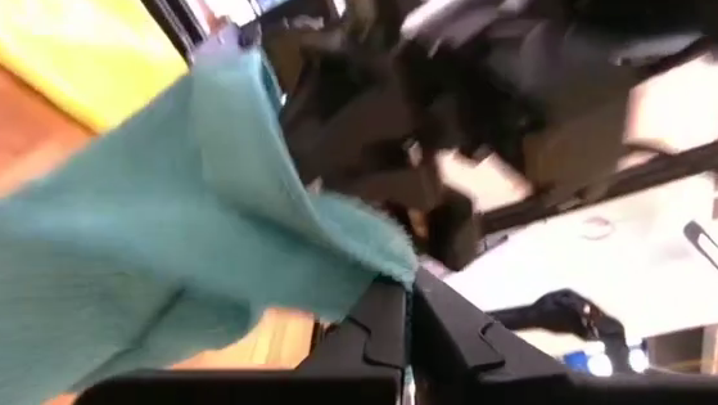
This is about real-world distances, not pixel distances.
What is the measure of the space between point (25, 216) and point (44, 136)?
0.960 ft

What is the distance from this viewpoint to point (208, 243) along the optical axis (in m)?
0.111

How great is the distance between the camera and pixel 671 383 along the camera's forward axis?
0.112ft

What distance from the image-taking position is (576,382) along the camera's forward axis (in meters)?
0.034

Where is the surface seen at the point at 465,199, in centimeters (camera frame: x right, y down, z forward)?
(5.6, -0.1, 21.8)

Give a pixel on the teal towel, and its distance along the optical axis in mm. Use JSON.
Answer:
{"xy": [380, 262], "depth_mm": 99}

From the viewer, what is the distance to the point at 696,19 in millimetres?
143

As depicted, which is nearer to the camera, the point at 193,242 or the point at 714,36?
the point at 193,242

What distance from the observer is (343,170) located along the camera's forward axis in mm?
173

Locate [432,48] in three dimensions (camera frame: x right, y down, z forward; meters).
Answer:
(0.029, -0.061, 0.166)

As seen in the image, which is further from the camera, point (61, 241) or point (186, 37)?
point (186, 37)

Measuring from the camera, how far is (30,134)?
1.078ft

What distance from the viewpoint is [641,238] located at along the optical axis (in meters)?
2.280

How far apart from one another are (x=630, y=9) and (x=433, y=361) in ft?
0.517

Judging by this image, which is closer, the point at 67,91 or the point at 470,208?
the point at 470,208

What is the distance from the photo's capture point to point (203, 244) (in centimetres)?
11.1

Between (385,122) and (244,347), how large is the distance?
0.407 m

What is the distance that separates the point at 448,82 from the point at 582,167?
0.062 metres
